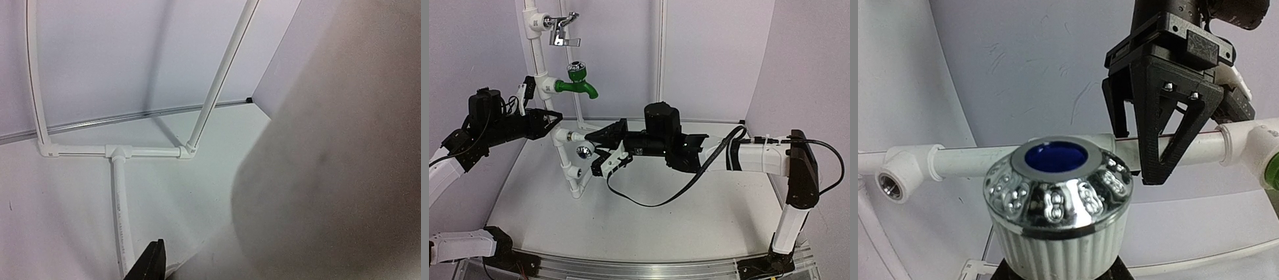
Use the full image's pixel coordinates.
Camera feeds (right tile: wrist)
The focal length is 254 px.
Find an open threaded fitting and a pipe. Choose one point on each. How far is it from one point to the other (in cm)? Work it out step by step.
Open threaded fitting: at (891, 183), depth: about 18.2 cm
Pipe: at (984, 160), depth: about 19.1 cm
Difference across the image: about 8.9 cm
Depth difference = 19.1 - 18.2 = 0.9 cm
Straight-line distance = sqrt(difference across the image^2 + depth difference^2) = sqrt(8.9^2 + 0.9^2) = 8.9 cm
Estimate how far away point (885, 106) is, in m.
0.331
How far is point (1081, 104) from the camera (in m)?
0.568
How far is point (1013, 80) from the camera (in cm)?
55.0
